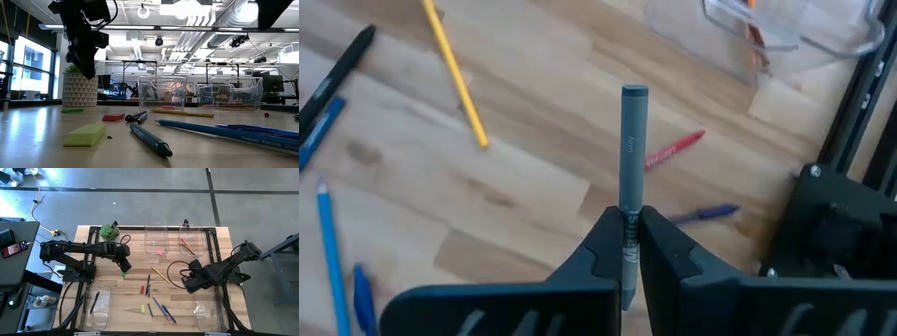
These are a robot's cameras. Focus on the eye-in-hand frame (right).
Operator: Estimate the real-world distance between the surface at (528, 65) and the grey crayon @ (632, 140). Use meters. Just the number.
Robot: 0.236
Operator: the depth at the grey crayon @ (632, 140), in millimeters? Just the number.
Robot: 94
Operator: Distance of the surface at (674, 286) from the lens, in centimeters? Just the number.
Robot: 6.2
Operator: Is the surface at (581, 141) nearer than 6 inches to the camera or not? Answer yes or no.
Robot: No.
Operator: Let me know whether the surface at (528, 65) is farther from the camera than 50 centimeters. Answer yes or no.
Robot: No.
